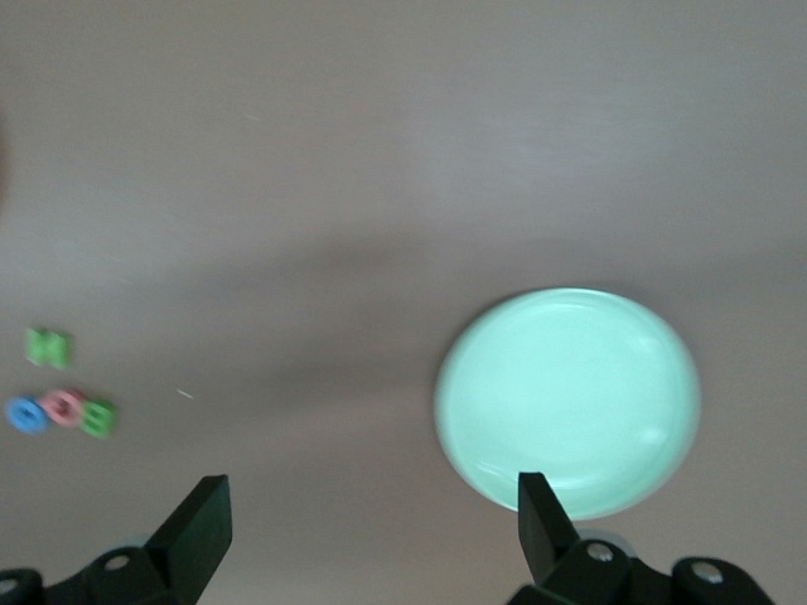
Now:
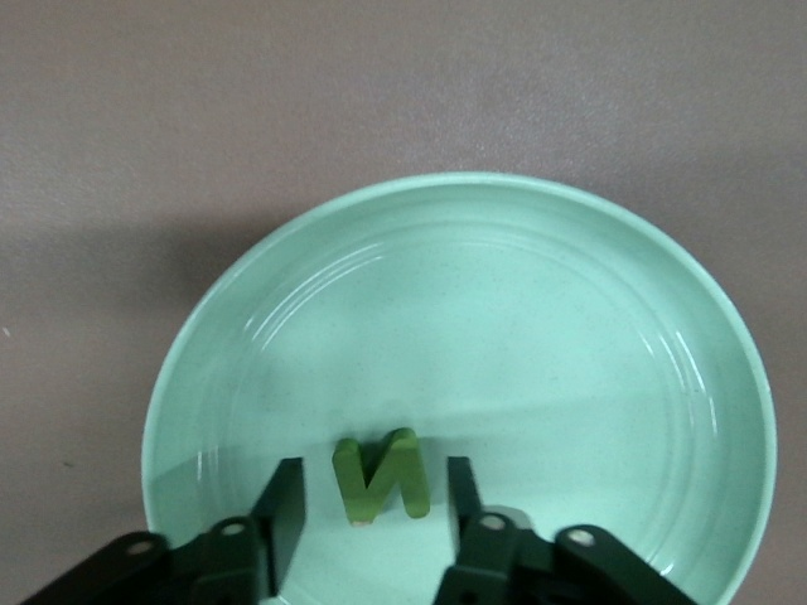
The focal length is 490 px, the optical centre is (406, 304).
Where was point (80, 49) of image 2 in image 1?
[409, 251]
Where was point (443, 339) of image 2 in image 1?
[555, 347]
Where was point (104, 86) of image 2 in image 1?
[418, 263]
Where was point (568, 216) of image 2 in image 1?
[602, 298]
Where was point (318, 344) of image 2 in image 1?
[504, 353]
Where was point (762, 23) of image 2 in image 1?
[674, 213]
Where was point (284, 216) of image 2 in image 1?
[488, 304]
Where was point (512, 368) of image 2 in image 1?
[585, 357]
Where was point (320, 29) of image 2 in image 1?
[500, 234]
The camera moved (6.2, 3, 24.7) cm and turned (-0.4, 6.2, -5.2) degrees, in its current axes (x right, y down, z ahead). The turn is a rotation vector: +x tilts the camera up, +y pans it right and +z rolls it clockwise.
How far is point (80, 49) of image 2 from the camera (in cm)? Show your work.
In image 1: (409, 251)
Lens distortion: small
Without the rotation = (409, 251) rotated by (0.4, -6.2, 5.2) degrees = (361, 245)
Parallax in x = 361 − 80 = 281 px
Pixels from centre = 361 − 406 = -45 px
Depth = (focal length × move right − pixels from centre × move ahead) ÷ parallax = (490 × 6.2 − (-45) × 24.7) ÷ 281 = (3038 − (-1111.5)) ÷ 281 = 4149.5 ÷ 281 = 14.8 cm
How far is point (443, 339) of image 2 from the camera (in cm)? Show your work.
In image 1: (555, 347)
Lens distortion: small
Without the rotation = (555, 347) rotated by (0.4, -6.2, 5.2) degrees = (495, 353)
Parallax in x = 495 − 443 = 52 px
Pixels from centre = 495 − 406 = 89 px
Depth = (focal length × move right − pixels from centre × move ahead) ÷ parallax = (490 × 6.2 − 89 × 24.7) ÷ 52 = (3038 − 2198.3) ÷ 52 = 839.7 ÷ 52 = 16.1 cm
